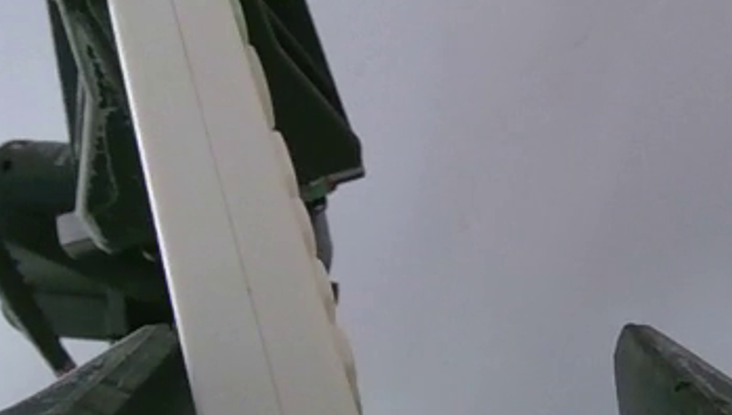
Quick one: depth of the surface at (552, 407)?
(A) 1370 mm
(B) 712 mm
B

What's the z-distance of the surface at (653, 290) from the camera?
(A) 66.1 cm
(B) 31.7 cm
A

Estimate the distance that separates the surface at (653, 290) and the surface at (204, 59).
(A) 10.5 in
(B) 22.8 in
B

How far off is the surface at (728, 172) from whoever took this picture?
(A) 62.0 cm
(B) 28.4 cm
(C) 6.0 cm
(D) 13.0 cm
A

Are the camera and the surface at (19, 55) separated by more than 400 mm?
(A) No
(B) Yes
B

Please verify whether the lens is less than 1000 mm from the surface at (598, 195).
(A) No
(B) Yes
B

